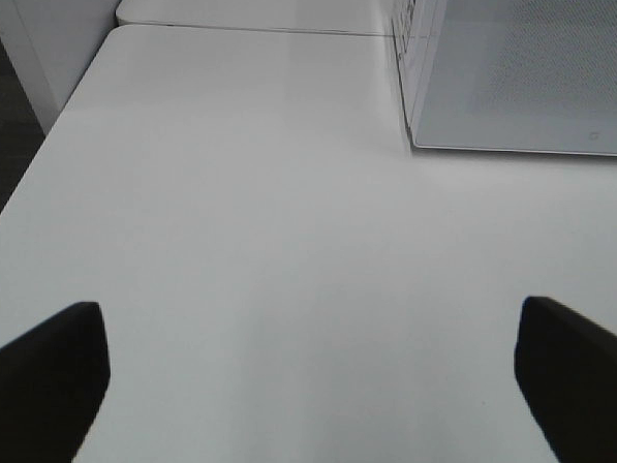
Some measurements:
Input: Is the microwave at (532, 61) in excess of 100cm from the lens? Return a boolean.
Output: false
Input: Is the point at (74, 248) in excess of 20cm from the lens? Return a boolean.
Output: true
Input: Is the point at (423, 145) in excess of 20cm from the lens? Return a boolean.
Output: true
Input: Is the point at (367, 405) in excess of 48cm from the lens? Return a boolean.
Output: false
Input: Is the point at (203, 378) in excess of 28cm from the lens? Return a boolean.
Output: true
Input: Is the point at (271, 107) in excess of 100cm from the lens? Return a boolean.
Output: false
